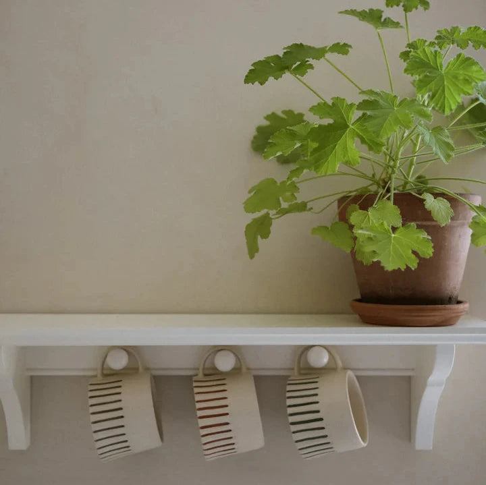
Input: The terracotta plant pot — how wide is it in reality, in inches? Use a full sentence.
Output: Side to side, the width of the terracotta plant pot is about 5.9 inches.
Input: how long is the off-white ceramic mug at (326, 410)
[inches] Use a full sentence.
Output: At full length, the off-white ceramic mug at (326, 410) measures close to 4.7 inches.
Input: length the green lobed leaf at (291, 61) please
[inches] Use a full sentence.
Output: The overall length of the green lobed leaf at (291, 61) works out to 4.5 inches.
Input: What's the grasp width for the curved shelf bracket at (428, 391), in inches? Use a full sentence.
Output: The breadth of the curved shelf bracket at (428, 391) is about 1.4 inches.
